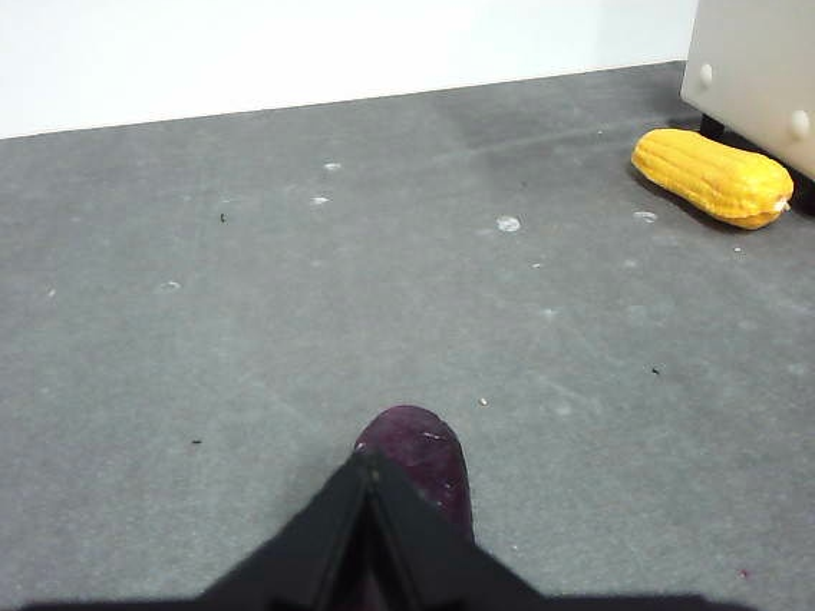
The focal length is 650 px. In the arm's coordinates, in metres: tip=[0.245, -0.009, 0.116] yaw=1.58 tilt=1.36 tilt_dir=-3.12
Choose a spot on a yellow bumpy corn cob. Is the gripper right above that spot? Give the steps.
Yellow bumpy corn cob: pixel (743, 188)
Spot straight below the gripper: below the image
Error right in the image ≈ 0.223 m
Error up in the image ≈ 0.294 m
Image right, in the arm's axes = (cos(yaw), sin(yaw)) = (cos(1.58), sin(1.58)) = (-0.009, 1.000)
Image up, in the arm's axes = (-sin(yaw), cos(yaw)) = (-1.000, -0.009)
Move = error right × image right + error up × image up = 0.223 × (-0.009, 1.000) + 0.294 × (-1.000, -0.009) = (-0.296, 0.220) m
Target = tip + move = (0.245, -0.009) + (-0.296, 0.220) = (-0.051, 0.211) m
Distance to move = √((-0.296)² + 0.220²) = 0.369 m
Lined up (within 0.02 m)? 0.369 ≥ 0.02, so no
